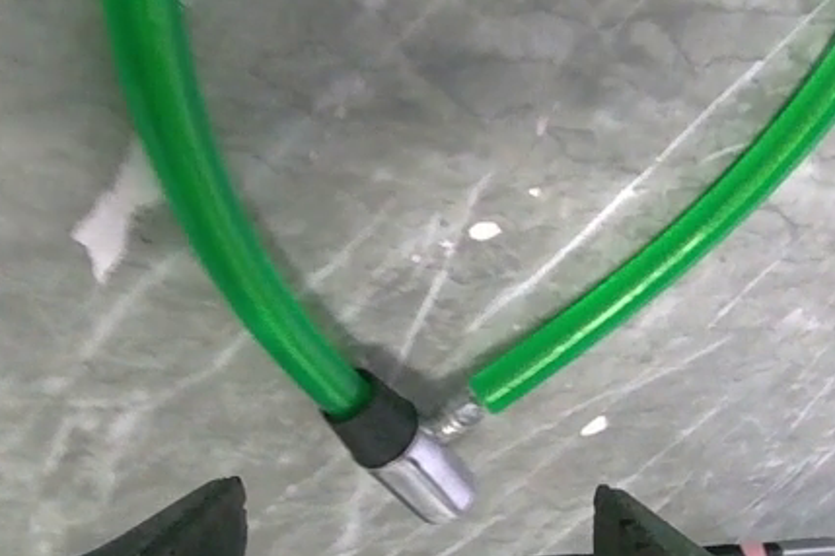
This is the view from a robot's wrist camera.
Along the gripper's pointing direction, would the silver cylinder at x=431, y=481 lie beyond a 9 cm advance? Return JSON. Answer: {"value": false}
